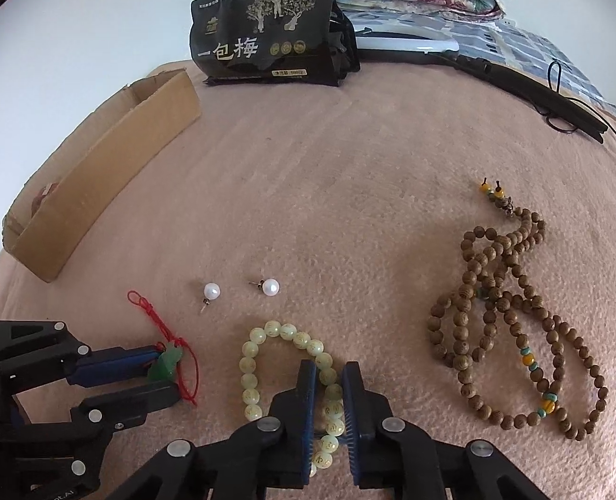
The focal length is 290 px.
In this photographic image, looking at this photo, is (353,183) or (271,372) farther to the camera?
(353,183)

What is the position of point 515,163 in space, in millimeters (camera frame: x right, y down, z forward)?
(157, -74, 176)

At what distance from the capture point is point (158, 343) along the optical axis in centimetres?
14.0

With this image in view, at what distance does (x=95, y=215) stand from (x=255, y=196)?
178mm

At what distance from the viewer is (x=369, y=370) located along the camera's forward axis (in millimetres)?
115

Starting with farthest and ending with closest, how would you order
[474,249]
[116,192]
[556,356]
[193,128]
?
[193,128] → [116,192] → [474,249] → [556,356]

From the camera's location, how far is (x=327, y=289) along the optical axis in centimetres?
14.1

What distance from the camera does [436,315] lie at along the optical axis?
0.393 feet

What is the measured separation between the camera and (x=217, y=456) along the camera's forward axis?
0.202 ft

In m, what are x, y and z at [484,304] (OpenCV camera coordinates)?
(0.084, 0.023, 0.119)

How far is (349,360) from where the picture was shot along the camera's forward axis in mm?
119

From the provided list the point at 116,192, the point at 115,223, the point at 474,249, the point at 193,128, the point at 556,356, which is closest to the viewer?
the point at 556,356

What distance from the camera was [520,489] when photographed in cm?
3.7

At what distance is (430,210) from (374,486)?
0.14 m

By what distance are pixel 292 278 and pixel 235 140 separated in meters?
0.16

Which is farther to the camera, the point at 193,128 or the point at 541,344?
the point at 193,128

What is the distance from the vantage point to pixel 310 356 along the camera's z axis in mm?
123

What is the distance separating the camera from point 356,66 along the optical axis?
0.31 metres

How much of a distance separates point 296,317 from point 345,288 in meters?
0.03

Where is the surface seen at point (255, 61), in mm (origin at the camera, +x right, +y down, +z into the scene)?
(-68, -242, 309)

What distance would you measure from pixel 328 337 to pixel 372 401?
0.145 feet

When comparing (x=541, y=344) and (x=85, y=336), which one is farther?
(x=85, y=336)

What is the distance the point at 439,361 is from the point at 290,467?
8.1cm
